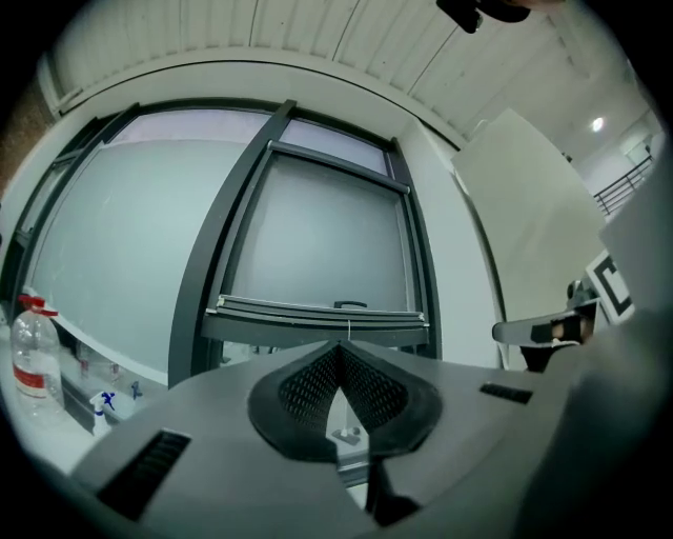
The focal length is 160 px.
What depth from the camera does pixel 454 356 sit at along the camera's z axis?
19.89 inches

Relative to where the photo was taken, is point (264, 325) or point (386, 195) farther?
point (386, 195)

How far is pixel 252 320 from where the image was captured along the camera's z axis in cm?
42.4

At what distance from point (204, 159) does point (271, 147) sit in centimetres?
37.8

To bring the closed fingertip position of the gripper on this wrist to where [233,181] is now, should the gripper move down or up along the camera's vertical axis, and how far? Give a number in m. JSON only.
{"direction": "up", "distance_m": 0.377}

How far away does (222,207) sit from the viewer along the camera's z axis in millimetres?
451

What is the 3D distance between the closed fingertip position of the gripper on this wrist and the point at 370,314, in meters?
0.487

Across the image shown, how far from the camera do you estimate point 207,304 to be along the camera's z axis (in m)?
0.381

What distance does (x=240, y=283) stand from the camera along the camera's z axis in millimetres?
505

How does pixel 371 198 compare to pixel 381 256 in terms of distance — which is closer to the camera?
pixel 381 256

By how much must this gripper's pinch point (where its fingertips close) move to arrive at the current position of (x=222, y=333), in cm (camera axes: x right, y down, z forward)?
(-34.2, 13.8, 27.1)

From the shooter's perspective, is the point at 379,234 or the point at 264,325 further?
the point at 379,234

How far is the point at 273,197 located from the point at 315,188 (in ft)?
0.730

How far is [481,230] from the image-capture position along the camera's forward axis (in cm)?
52.5

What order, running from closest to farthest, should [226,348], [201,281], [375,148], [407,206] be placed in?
[201,281] → [226,348] → [407,206] → [375,148]

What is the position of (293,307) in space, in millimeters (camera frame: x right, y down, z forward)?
(-139, 129, 483)

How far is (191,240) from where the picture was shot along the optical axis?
0.467m

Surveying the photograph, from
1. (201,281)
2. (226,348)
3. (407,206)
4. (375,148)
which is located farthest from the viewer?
(375,148)

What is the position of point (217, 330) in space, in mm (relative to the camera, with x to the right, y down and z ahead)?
(-350, 183, 378)

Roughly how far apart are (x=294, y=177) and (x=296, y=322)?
700 mm

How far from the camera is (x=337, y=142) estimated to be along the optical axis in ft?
3.433

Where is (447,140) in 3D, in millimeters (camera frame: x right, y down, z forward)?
(1131, -1308, 1181)

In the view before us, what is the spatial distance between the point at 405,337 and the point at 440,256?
1.364 ft

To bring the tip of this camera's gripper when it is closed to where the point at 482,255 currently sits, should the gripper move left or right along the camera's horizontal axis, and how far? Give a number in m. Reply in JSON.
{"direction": "right", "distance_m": 0.551}

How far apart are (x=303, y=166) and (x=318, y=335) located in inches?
31.60

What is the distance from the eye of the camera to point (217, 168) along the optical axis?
1.947 ft

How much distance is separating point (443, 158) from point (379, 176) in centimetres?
41.9
